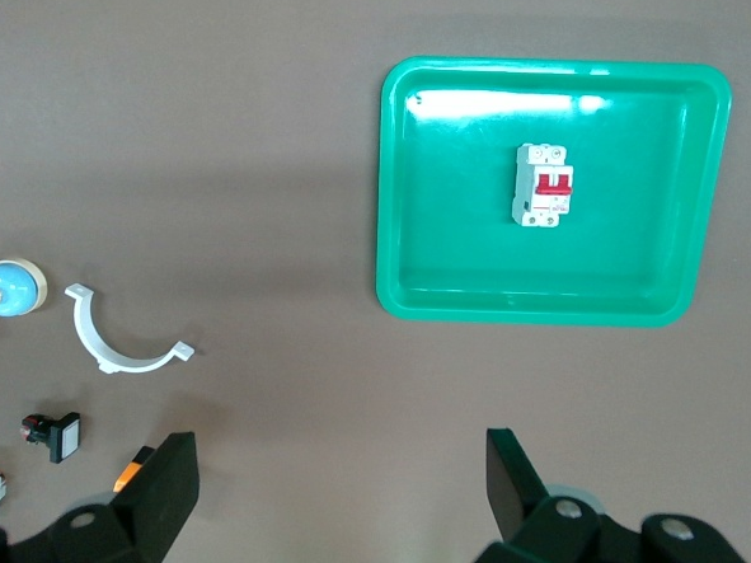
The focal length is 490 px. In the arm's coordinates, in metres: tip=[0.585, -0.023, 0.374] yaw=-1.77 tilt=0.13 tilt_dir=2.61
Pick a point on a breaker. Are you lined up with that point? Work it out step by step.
Breaker: pixel (544, 178)
Where the gripper would land: (375, 232)
Gap right in the image: about 0.158 m
Gap up in the image: about 0.061 m
Image right, in the arm's axes = (cos(yaw), sin(yaw)) = (cos(-1.77), sin(-1.77)) = (-0.198, -0.980)
Image up, in the arm's axes = (-sin(yaw), cos(yaw)) = (0.980, -0.198)
Move = gap right * image right + gap up * image up = 0.158 * (-0.198, -0.980) + 0.061 * (0.980, -0.198) = (0.028, -0.167) m
Goal = tip + move = (0.585, -0.023) + (0.028, -0.167) = (0.613, -0.190) m
Distance to move = sqrt(0.028^2 + (-0.167)^2) = 0.169 m
Lined up (within 0.02 m)? 0.169 >= 0.02, so no
